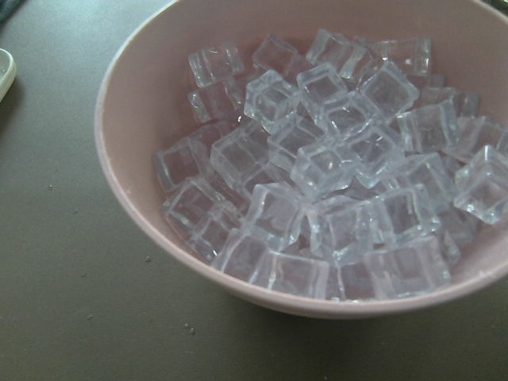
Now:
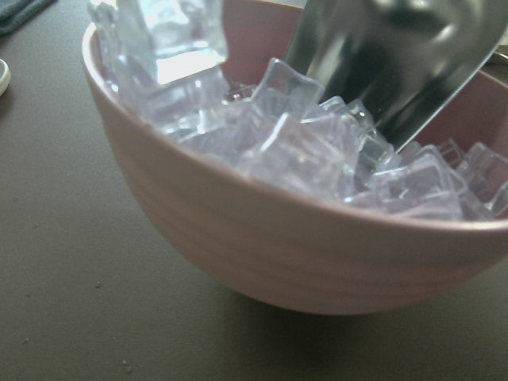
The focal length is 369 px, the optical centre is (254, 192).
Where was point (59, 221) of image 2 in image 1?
[97, 203]
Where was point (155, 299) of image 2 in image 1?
hidden
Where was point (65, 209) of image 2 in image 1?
[100, 192]
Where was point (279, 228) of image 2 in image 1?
moved
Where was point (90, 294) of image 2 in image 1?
[142, 267]
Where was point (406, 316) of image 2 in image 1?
hidden
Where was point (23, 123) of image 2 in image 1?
[39, 112]
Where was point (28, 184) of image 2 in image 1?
[58, 172]
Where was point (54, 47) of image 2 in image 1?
[52, 31]
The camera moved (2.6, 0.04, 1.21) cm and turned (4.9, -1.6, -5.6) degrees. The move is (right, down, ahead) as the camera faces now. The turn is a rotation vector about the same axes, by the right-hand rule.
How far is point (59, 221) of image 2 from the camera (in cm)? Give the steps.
Match in image 1: (97, 203)
Lens distortion: small
With the camera's turn undone = (97, 203) rotated by (-4.9, 1.6, 5.6) degrees = (107, 220)
Parallax in x = 107 - 59 = 48 px
Pixels from centre = 107 - 254 = -147 px
Depth = (focal length * move right - pixels from centre * move ahead) / parallax = (369 * 2.6 - (-147) * 1.21) / 48 = (959.4 - (-177.87)) / 48 = 1137.27 / 48 = 23.7 cm
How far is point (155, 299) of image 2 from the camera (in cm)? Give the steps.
Match in image 1: hidden, so can't triangulate
Depth ≈ 20.4 cm
